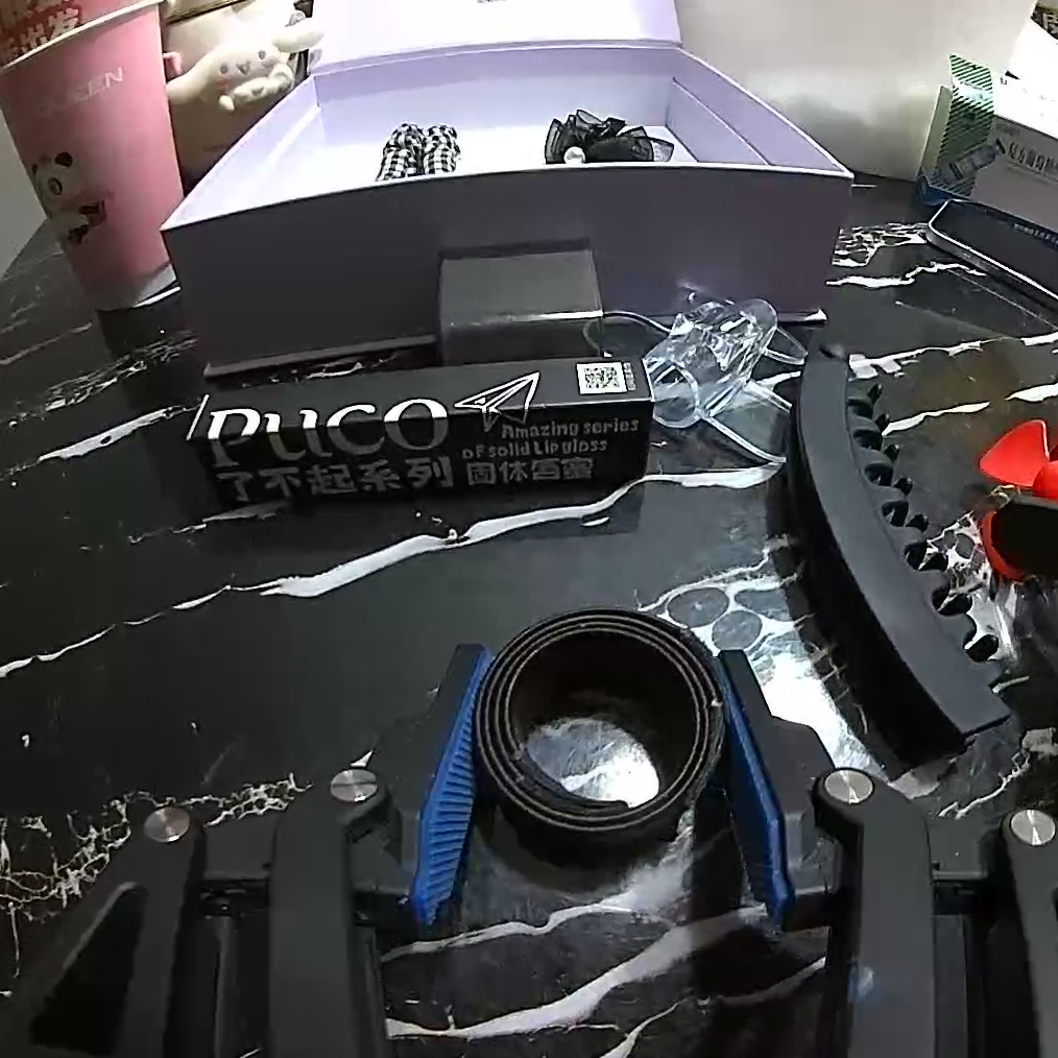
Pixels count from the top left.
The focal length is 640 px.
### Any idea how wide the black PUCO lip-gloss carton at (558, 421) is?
Maybe 3.1 centimeters.

